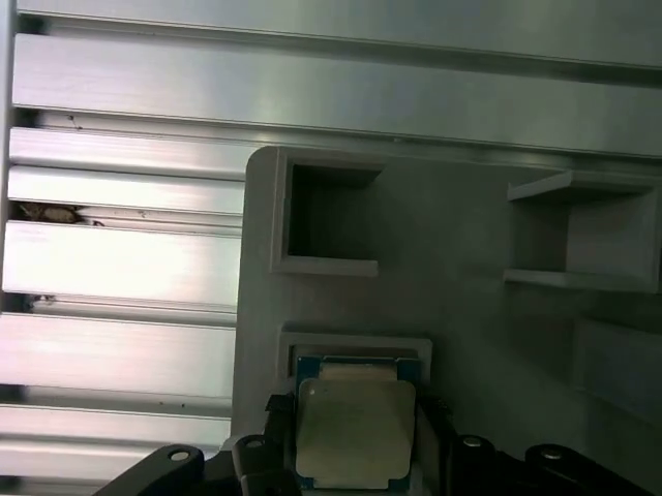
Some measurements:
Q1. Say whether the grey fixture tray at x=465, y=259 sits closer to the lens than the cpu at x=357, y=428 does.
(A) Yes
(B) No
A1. B

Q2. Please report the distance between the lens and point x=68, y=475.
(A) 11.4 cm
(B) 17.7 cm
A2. B

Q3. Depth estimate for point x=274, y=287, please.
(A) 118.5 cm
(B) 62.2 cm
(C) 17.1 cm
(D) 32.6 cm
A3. C

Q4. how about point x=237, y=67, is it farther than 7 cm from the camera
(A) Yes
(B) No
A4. A

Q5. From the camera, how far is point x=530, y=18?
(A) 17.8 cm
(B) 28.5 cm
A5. A

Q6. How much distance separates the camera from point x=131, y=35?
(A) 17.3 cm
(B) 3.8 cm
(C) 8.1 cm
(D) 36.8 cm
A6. A

